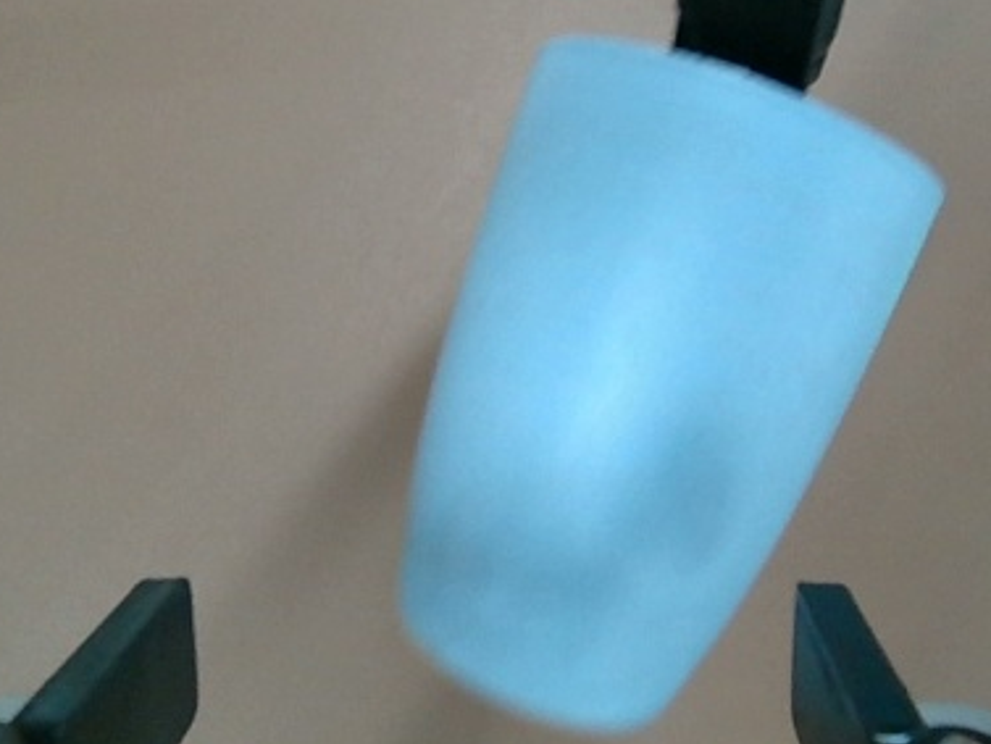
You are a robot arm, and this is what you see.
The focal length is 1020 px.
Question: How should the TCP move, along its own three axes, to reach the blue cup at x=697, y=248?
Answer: 3.7cm to the right, 6.1cm up, 3.9cm forward

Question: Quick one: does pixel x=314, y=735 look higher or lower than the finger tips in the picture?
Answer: lower

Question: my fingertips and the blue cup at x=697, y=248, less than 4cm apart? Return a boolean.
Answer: false

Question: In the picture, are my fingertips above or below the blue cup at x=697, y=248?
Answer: below

